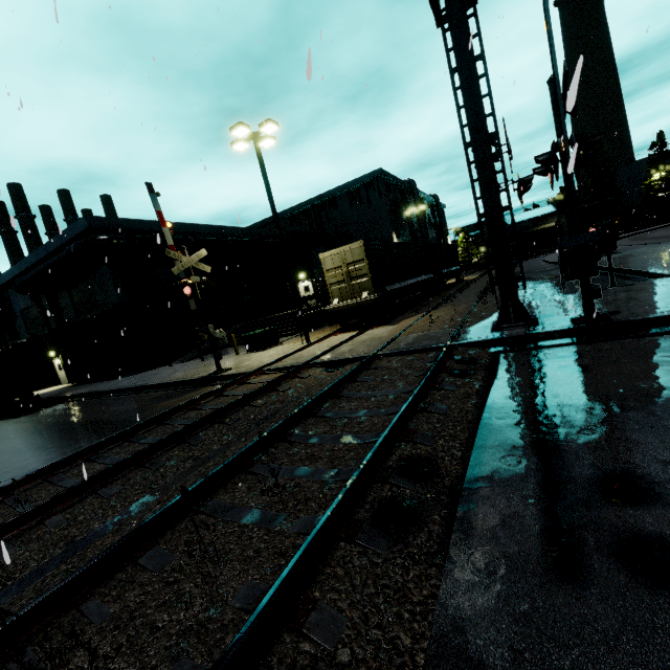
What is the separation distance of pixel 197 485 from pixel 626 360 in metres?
6.84

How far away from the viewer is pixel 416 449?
4203 millimetres

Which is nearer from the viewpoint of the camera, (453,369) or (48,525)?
(48,525)

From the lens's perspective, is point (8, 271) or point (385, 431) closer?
point (385, 431)

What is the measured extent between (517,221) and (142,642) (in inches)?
3388

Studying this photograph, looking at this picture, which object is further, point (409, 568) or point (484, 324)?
point (484, 324)

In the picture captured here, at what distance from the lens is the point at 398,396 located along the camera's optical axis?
6.25m

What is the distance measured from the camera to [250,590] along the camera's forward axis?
2.65 m

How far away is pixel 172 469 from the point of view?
5660 mm

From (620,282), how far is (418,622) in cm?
1705

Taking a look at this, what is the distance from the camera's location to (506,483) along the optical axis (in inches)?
131

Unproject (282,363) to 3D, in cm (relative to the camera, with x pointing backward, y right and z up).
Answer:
(-1213, -191, -104)

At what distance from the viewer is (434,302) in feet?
71.4

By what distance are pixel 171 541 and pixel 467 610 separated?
2986 mm

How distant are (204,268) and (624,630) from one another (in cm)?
1436

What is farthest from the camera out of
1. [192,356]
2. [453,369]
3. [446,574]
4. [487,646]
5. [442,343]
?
[192,356]

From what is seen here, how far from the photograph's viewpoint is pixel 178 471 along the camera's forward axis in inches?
219

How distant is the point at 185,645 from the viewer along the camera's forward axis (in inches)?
92.9

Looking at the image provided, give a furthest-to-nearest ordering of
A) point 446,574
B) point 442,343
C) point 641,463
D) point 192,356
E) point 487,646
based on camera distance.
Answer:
point 192,356 → point 442,343 → point 641,463 → point 446,574 → point 487,646

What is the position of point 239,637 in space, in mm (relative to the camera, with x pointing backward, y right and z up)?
(-2062, -590, -1859)

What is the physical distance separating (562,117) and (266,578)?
8790 millimetres

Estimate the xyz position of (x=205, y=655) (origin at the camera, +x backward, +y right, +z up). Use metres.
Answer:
(-2.24, -0.87, -2.15)

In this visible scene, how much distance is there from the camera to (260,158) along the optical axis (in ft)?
49.9
